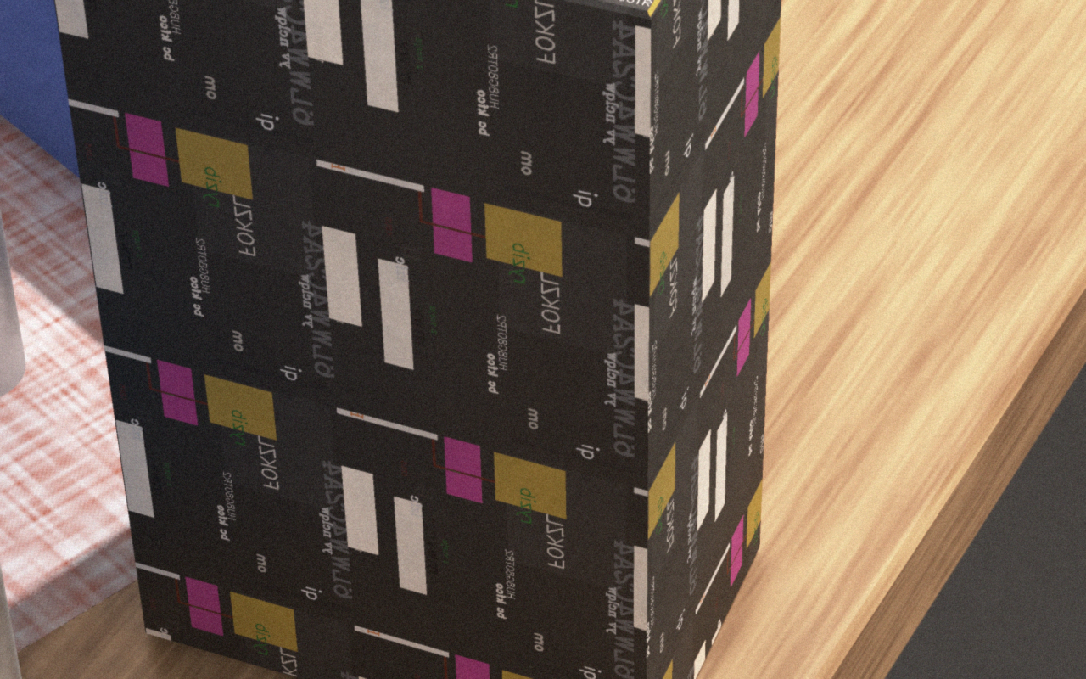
<question>How much extra depth does pixel (1060, 37) have over pixel (157, 241)? Roughly is fine.</question>
<answer>200 mm</answer>
<question>What's the camera's distance to pixel (520, 467)? Roughly is fine.</question>
<answer>525 mm</answer>
<question>Camera distance of pixel (406, 612)? Roughly is fine.</question>
<answer>560 mm</answer>
<question>What distance separates pixel (333, 653) from the camera? Roughly is fine.</question>
<answer>575 mm</answer>
<question>Is it more than 1000 mm from the camera to pixel (333, 497)?</question>
<answer>nope</answer>
<question>What distance is pixel (255, 573) from the camera at? Roughly is fine.</question>
<answer>569 mm</answer>
